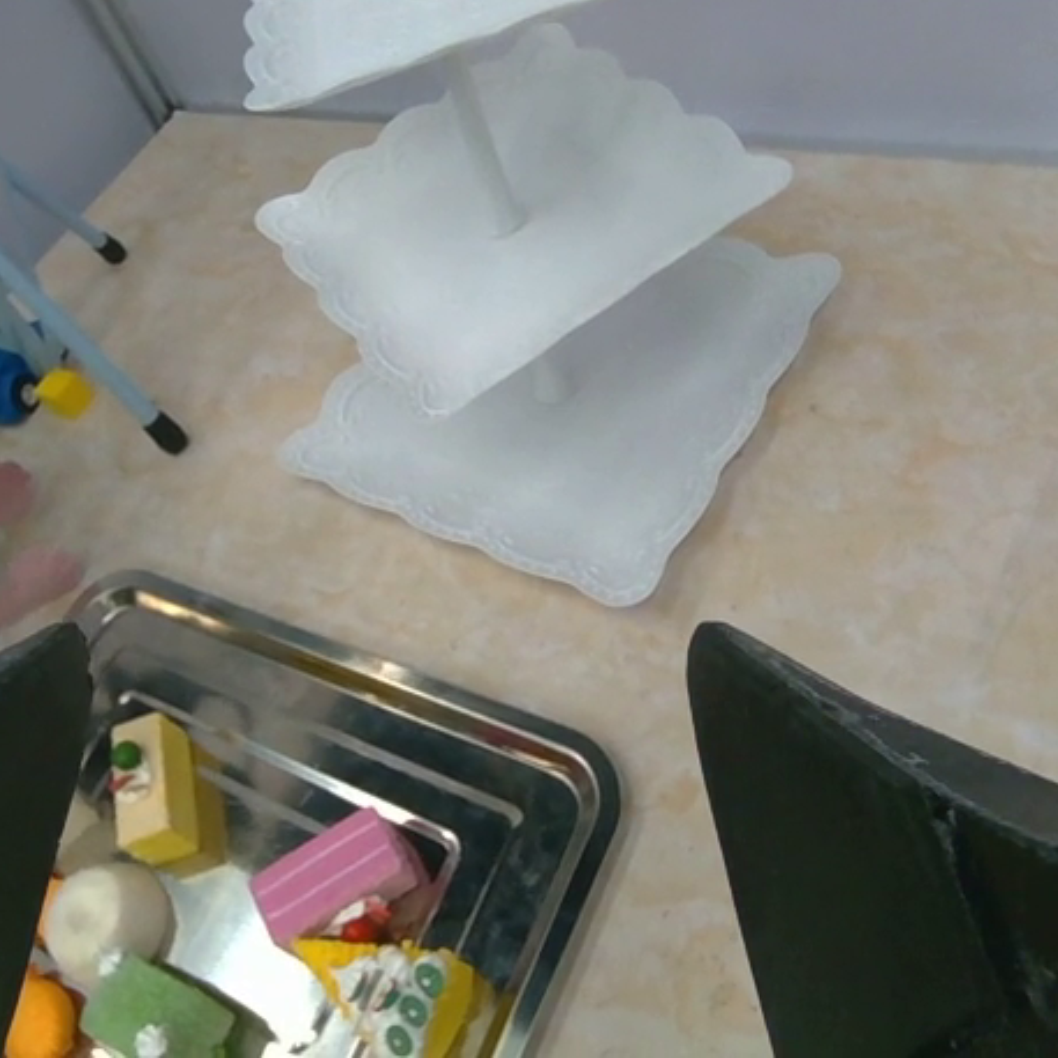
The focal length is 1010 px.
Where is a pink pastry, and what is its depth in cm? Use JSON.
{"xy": [355, 862], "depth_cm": 43.0}
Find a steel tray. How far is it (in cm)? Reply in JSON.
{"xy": [336, 735], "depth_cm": 50.3}
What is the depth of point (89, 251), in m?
0.849
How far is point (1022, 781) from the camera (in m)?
0.090
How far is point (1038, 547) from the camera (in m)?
0.443
